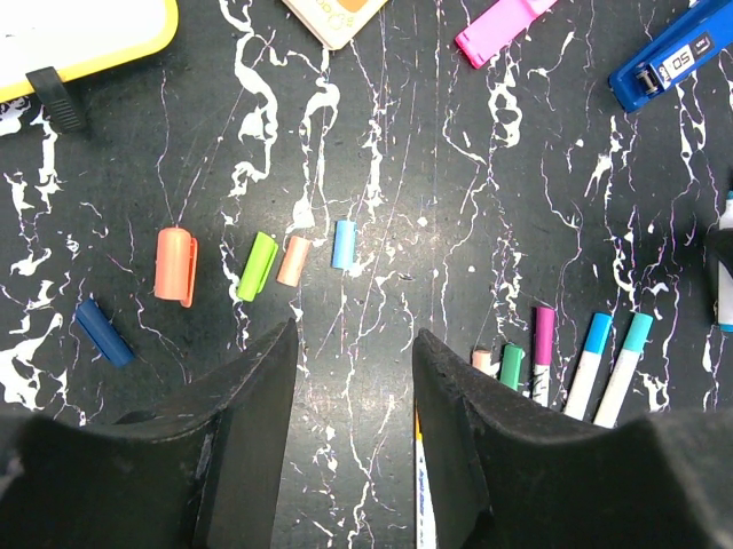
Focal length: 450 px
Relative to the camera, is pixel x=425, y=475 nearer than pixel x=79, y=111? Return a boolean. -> false
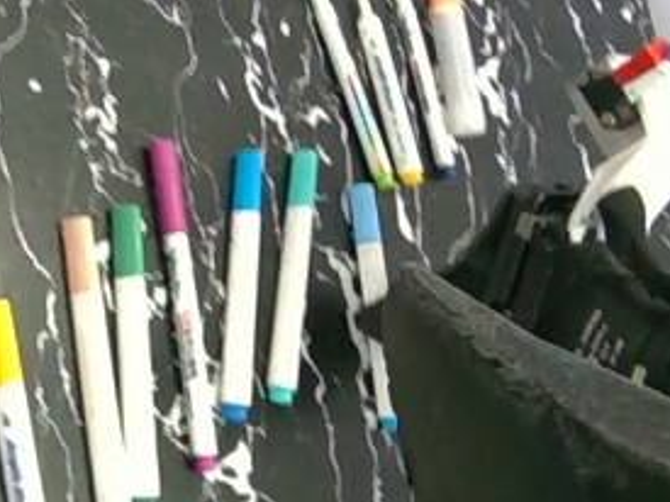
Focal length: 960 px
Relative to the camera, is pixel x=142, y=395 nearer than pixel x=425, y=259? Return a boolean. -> true
